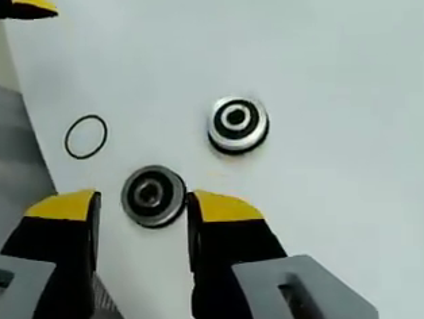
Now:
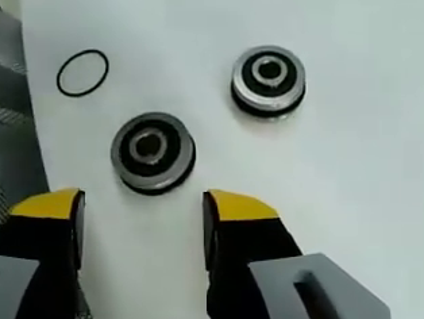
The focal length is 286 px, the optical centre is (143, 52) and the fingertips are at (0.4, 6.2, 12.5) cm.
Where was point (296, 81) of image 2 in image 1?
[259, 123]
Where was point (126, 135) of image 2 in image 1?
[130, 187]
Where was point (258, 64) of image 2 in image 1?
[226, 113]
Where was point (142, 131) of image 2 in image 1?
[142, 182]
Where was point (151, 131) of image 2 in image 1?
[149, 181]
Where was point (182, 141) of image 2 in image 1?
[174, 186]
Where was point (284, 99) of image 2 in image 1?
[250, 138]
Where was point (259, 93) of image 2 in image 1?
[230, 137]
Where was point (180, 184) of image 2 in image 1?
[178, 217]
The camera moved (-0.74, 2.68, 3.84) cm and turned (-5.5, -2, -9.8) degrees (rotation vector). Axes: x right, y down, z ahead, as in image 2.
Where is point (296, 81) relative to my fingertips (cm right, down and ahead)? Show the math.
Match in image 1: (259, 123)
Lens distortion: too large to triangulate
Depth: about 13.5 cm
Right of the camera: about 8.0 cm
Down from the camera: about 1.5 cm
From the fingertips = (right, down, depth) - fingertips = (8.0, 1.5, 13.5) - (0.4, 6.2, 12.5) = (7.6, -4.7, 1.0) cm
Between the fingers? no
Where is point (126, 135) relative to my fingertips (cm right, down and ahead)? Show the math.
Match in image 1: (130, 187)
Lens distortion: too large to triangulate
Depth: about 14.5 cm
Right of the camera: about -0.9 cm
Down from the camera: about 4.4 cm
From the fingertips = (right, down, depth) - fingertips = (-0.9, 4.4, 14.5) - (0.4, 6.2, 12.5) = (-1.3, -1.8, 2.0) cm
Between the fingers? no
